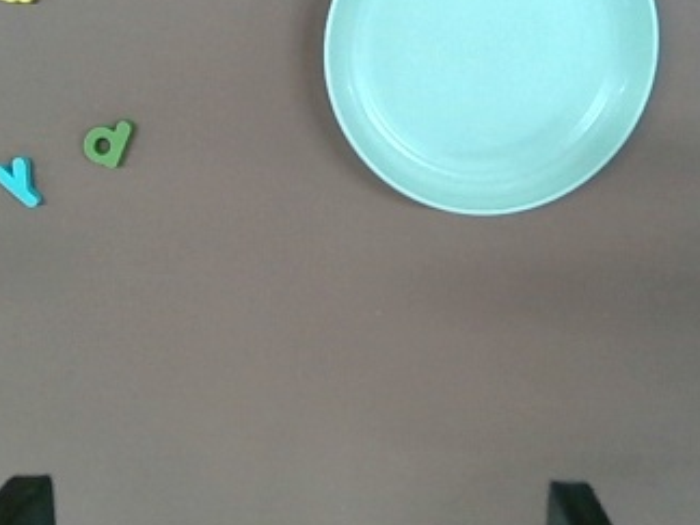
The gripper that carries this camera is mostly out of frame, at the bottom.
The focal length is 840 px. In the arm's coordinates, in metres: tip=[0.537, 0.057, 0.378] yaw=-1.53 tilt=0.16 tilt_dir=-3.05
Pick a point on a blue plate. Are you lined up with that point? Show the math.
Blue plate: pixel (491, 31)
Going straight down, the gripper lands at: (335, 128)
Error right in the picture: about 0.096 m
Error up in the picture: about 0.061 m
Picture right, in the arm's axes = (cos(yaw), sin(yaw)) = (cos(-1.53), sin(-1.53)) = (0.041, -0.999)
Picture up, in the arm's axes = (-sin(yaw), cos(yaw)) = (0.999, 0.041)
Move = error right * picture right + error up * picture up = 0.096 * (0.041, -0.999) + 0.061 * (0.999, 0.041) = (0.065, -0.093) m
Goal = tip + move = (0.537, 0.057) + (0.065, -0.093) = (0.602, -0.036) m
Distance to move = sqrt(0.065^2 + (-0.093)^2) = 0.113 m
Lined up (within 0.02 m)? 0.113 >= 0.02, so no
